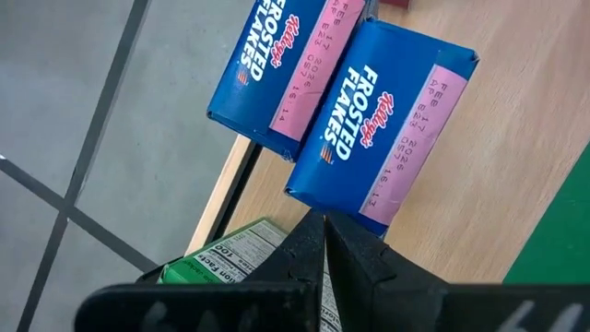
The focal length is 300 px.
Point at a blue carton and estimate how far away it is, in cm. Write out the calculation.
Pixel: (404, 72)
Opposite edges: (342, 210), (422, 35)
Span in the image = sqrt((422 - 342)**2 + (210 - 35)**2) = 192 px
Real span ~ 6.2 cm
Depth = focal length * real span / span in the image = 300 * 6.2 / 192 = 9.7 cm
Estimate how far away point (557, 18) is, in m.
0.188
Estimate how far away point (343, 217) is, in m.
0.096
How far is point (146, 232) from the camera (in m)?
1.320
